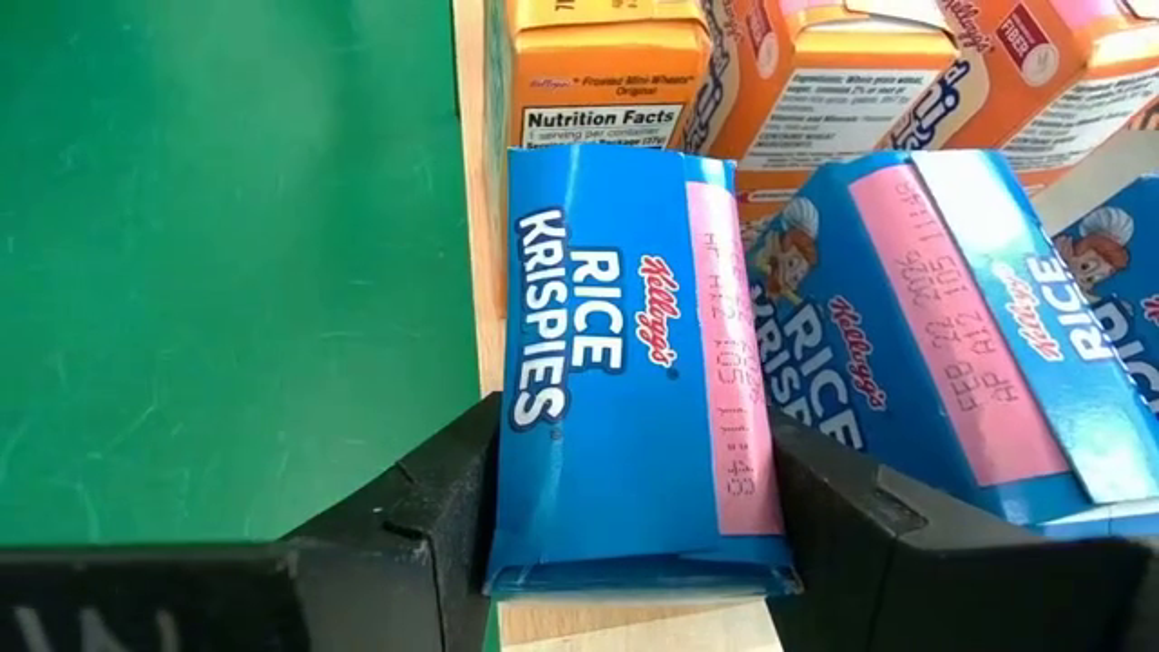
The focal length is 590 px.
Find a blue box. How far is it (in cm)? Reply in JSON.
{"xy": [641, 508], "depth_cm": 7.4}
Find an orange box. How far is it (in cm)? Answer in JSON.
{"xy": [1053, 80], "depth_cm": 14.4}
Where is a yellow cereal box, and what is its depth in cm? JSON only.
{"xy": [598, 62], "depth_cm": 11.5}
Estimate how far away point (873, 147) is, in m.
0.157
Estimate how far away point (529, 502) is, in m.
0.075
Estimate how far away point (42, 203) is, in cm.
36.9
